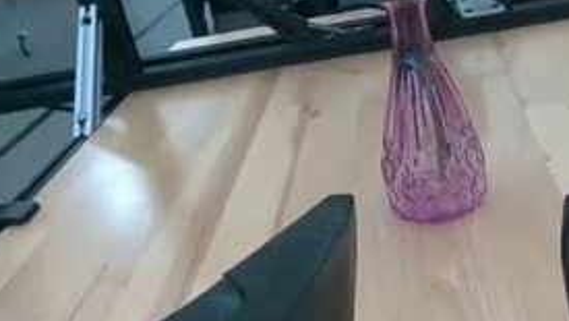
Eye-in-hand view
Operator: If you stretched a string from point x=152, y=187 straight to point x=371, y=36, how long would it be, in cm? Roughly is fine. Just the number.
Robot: 31
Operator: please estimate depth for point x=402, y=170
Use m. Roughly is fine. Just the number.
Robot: 0.43
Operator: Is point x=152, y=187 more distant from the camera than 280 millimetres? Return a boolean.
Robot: True
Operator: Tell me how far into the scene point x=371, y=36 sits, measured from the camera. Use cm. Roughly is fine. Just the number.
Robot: 74
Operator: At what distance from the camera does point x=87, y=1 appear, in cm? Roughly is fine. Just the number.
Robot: 76
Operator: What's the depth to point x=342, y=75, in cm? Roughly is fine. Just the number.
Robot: 70
